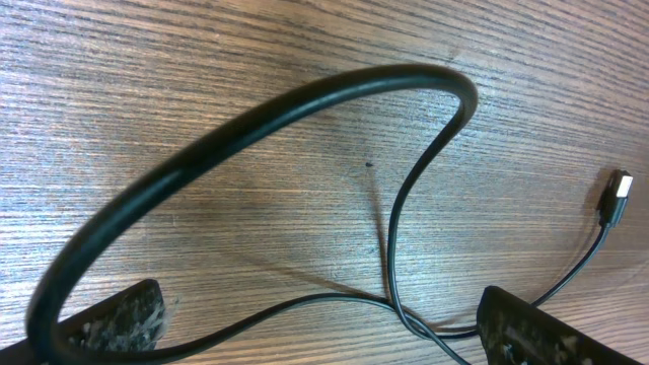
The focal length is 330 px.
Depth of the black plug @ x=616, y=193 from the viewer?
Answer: 18.7 cm
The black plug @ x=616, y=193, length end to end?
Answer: 3.4 cm
